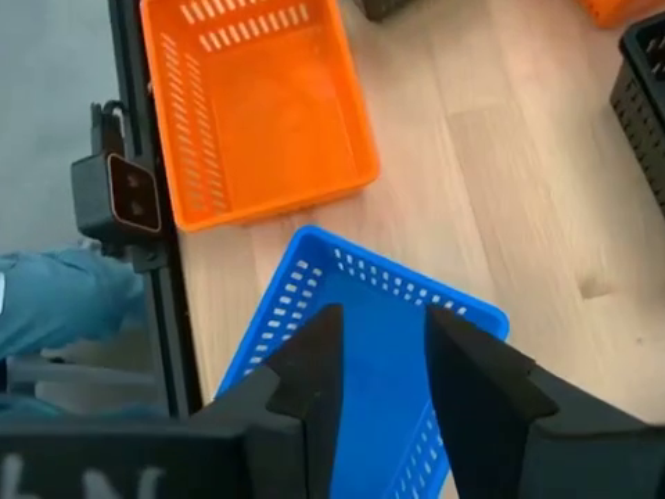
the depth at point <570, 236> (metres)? 0.261 metres.
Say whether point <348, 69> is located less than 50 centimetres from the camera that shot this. Yes.
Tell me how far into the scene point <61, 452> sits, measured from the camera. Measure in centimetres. Depth: 3.4 centimetres.
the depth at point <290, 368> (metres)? 0.072 metres.
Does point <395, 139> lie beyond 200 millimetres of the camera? Yes.
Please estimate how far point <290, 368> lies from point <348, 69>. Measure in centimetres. My estimate is 20.8 centimetres.
